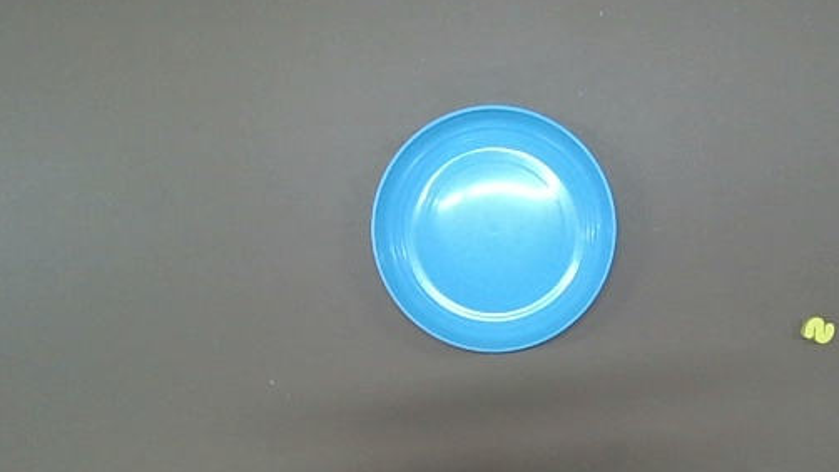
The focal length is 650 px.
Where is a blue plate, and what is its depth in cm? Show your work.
Pixel: (495, 211)
Edge pixels: (407, 142), (579, 315)
Size in pixels = √((579 − 407)² + (315 − 142)²) = 244 px
Real size ≈ 19.7 cm
Distance = focal length × real size ÷ size in pixels = 650 × 19.7 ÷ 244 = 52.5 cm
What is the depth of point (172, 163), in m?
0.54
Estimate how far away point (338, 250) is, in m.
0.55
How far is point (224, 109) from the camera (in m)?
0.54
